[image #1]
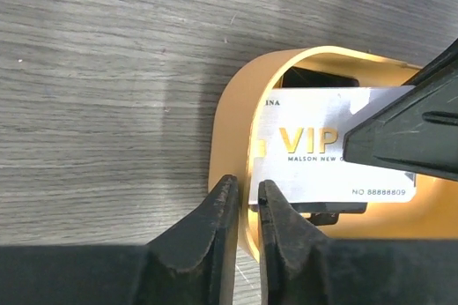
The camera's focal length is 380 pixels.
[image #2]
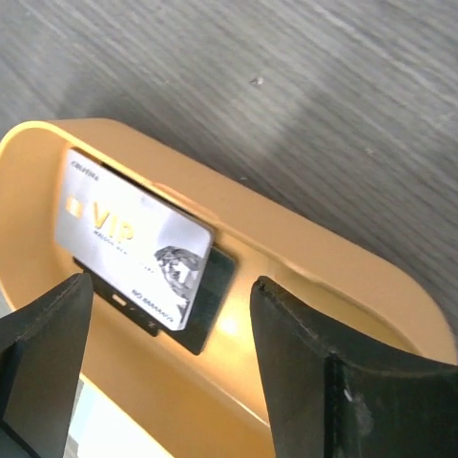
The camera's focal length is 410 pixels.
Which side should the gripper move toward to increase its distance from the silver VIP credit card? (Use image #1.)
left

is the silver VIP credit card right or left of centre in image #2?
left

